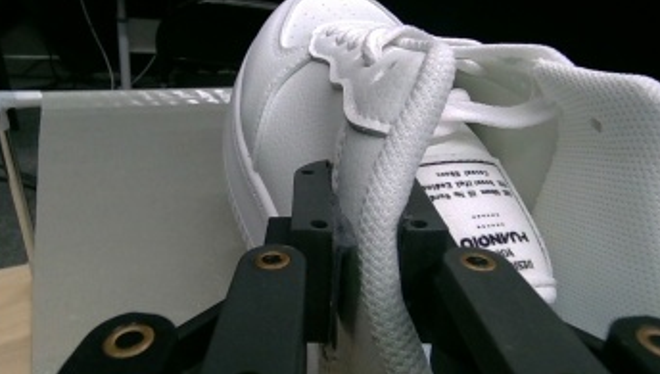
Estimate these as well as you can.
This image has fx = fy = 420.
depth to the point at (x=14, y=27): 1724 millimetres
which farther the point at (x=392, y=363) or the point at (x=93, y=248): the point at (x=93, y=248)
the point at (x=144, y=165) observed depth: 259 millimetres
